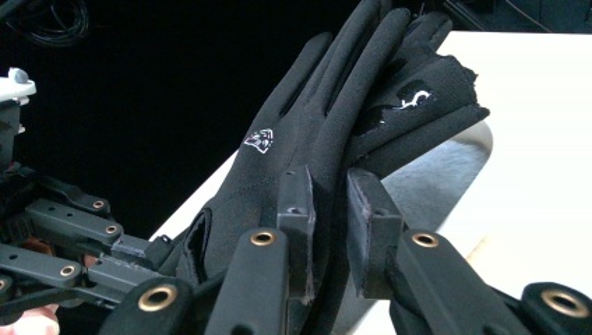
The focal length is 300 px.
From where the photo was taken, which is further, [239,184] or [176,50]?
[176,50]

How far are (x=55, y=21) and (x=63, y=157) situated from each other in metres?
0.335

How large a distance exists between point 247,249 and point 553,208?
25.6 centimetres

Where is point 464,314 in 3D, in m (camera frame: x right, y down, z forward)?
(0.027, 0.024, 0.048)

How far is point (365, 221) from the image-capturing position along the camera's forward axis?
75 mm

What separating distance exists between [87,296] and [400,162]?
14.8 cm

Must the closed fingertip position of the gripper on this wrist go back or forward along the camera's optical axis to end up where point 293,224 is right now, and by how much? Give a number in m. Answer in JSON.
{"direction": "back", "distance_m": 0.038}

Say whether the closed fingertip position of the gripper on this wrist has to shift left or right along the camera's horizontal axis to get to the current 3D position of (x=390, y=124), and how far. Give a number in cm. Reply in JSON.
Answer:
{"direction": "right", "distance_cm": 2.2}

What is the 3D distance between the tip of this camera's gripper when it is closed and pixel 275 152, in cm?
2.4

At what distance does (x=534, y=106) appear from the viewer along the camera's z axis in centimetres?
28.0

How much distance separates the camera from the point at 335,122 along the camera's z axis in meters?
0.099

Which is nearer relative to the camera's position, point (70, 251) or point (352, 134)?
point (352, 134)

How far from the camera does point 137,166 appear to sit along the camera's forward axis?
911 mm

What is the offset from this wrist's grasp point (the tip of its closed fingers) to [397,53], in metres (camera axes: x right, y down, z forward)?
(0.032, -0.052, 0.008)

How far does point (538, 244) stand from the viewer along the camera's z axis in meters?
0.215

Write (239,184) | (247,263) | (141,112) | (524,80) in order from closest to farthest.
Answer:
(247,263)
(239,184)
(524,80)
(141,112)

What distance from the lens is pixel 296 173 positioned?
0.094m

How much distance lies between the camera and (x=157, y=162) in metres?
0.935

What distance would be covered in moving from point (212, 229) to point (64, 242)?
0.104 m

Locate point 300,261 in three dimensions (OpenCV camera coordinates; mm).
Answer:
(1, 24, 76)

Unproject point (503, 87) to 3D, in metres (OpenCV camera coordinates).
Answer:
(0.214, -0.082, 0.310)

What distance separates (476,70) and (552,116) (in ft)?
0.334

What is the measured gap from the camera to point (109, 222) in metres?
0.166

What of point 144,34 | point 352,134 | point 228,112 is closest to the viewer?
point 352,134

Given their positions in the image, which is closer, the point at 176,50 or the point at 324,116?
the point at 324,116

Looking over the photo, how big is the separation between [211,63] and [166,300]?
0.910m

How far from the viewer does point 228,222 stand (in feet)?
0.392
